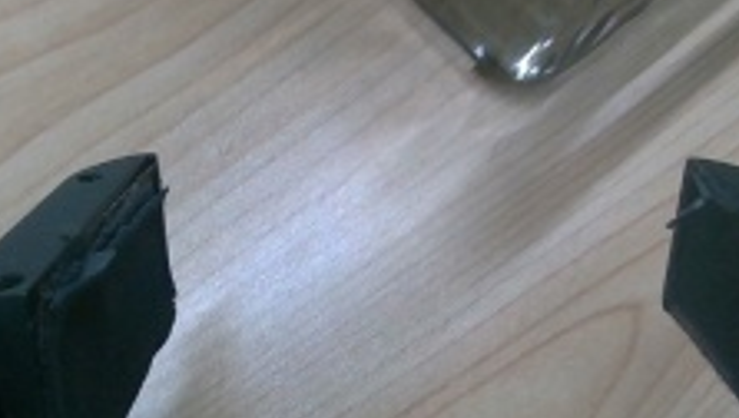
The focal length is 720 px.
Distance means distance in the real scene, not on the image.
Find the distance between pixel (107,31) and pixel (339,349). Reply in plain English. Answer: It comes to 82 mm.
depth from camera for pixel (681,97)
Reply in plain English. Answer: Roughly 157 mm from the viewpoint.
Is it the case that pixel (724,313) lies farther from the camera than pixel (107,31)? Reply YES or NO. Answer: NO
